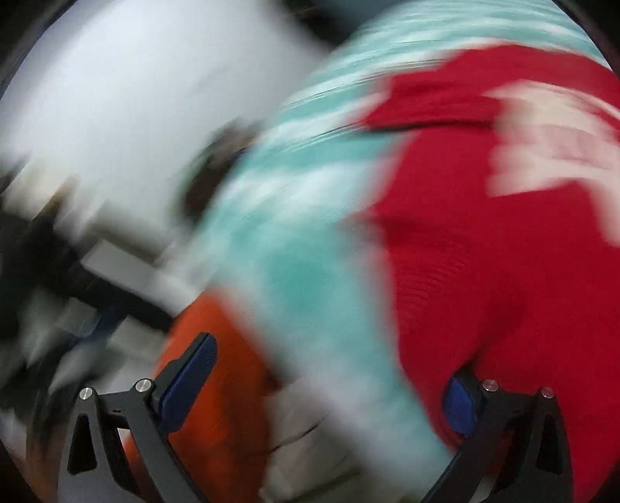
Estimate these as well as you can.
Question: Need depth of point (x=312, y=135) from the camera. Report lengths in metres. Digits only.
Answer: 0.364

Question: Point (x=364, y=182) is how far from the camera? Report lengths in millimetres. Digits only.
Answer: 205

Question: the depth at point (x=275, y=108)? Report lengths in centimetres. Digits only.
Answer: 179.0

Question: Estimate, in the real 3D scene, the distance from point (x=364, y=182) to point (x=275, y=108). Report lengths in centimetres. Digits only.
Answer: 209.9

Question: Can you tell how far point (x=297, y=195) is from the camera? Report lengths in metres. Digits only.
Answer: 0.282

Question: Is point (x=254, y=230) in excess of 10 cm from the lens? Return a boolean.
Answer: true

